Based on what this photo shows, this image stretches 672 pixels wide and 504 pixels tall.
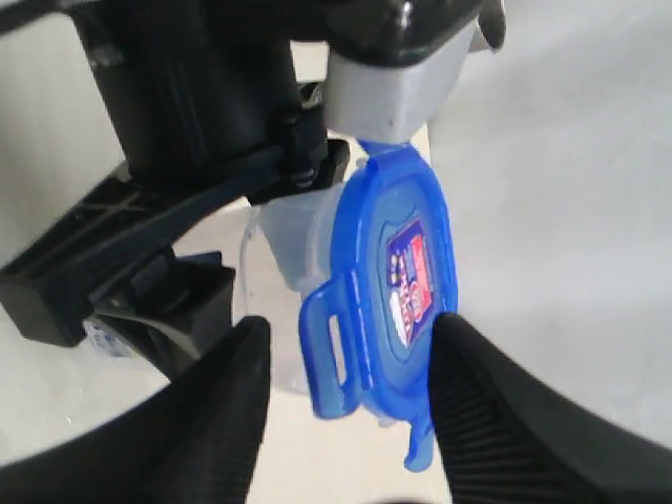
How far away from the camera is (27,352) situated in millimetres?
245

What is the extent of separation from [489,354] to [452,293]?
11.3 cm

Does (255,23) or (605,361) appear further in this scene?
(605,361)

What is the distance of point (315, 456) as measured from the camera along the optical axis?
15.91 inches

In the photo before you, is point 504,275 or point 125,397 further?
point 504,275

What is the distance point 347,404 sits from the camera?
0.473 feet

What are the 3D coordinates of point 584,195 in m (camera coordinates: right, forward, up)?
(0.249, 0.520, 0.034)

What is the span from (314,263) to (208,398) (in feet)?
0.266

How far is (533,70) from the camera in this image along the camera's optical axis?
1.752 ft

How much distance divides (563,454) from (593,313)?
0.523 m

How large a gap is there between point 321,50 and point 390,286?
1.152 feet

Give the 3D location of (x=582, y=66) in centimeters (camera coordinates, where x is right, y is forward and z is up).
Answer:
(24.1, 50.9, 15.9)

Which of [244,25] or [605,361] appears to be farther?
[605,361]

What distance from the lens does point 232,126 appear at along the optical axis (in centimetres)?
14.8

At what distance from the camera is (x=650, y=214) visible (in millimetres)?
490

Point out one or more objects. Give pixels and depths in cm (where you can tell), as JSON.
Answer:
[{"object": "clear container", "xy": [287, 245]}, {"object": "blue lid", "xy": [395, 272], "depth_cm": 16.6}]

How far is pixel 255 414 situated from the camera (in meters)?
0.100

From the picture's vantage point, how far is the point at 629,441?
6.6cm
